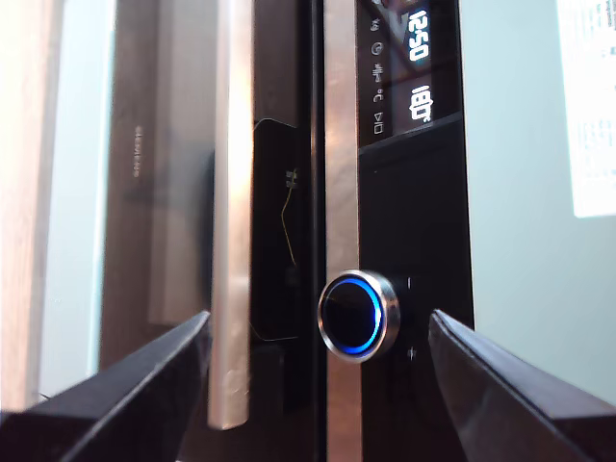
pixel (322, 184) to the switch at (358, 316) dist - 10.1 centimeters
estimated depth of the switch at (358, 316) - 26.0 centimeters
estimated depth of pixel (451, 98) - 24.6 centimeters
which farther pixel (322, 184) vs pixel (362, 278) - pixel (322, 184)
measured depth of pixel (292, 363) - 31.2 centimeters
pixel (276, 122) depth value - 33.5 centimeters
